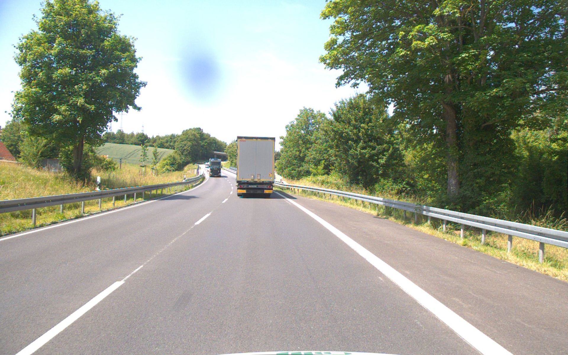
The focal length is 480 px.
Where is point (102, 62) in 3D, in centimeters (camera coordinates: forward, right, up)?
(3013, -1174, 672)

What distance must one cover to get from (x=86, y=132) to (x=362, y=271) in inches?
1020

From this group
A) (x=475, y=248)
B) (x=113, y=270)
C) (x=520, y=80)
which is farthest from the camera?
(x=520, y=80)

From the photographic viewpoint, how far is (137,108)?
106 feet

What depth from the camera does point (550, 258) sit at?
1000cm

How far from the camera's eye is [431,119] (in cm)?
1688

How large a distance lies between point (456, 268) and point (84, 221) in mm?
10500

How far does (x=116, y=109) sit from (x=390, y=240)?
67.4 ft

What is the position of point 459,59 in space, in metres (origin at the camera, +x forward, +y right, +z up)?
(15.62, 5.58, 3.58)

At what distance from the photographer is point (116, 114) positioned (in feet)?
107

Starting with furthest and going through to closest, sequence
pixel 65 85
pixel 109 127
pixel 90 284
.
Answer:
pixel 109 127
pixel 65 85
pixel 90 284

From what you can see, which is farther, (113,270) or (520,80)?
(520,80)

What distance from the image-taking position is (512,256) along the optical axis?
10491 mm

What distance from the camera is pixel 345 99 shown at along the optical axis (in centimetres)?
4043

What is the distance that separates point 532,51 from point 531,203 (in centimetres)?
1077

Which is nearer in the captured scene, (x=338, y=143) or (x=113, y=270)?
(x=113, y=270)

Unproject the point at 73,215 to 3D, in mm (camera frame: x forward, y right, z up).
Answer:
(16240, -7313, -1315)

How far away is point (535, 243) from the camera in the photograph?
512 inches

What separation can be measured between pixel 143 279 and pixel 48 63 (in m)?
22.7

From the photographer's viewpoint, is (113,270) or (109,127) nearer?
(113,270)

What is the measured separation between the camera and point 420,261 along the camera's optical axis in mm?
8625

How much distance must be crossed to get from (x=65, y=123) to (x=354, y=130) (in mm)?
19916

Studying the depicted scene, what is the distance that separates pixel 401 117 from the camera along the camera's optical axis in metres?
19.0
